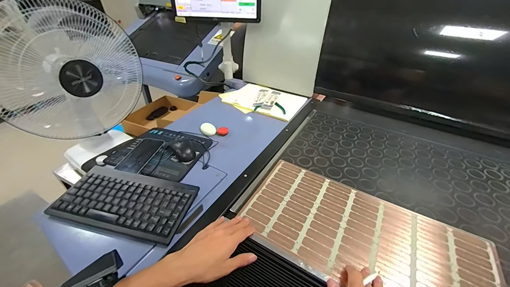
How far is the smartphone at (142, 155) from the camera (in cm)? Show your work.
Edge pixels: (114, 168), (163, 141)
Real size parallel to the image plane ~ 16.5 cm
Apparent size = sqrt((163 - 114)**2 + (168 - 141)**2) = 56 px
Focal length ~ 220 px
Distance = focal length * real size / apparent size = 220 * 16.5 / 56 = 64.8 cm
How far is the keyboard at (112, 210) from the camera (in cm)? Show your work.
Edge pixels: (44, 212), (199, 189)
Real size parallel to the image plane ~ 35.9 cm
Apparent size = sqrt((199 - 44)**2 + (212 - 189)**2) = 157 px
Distance = focal length * real size / apparent size = 220 * 35.9 / 157 = 50.3 cm
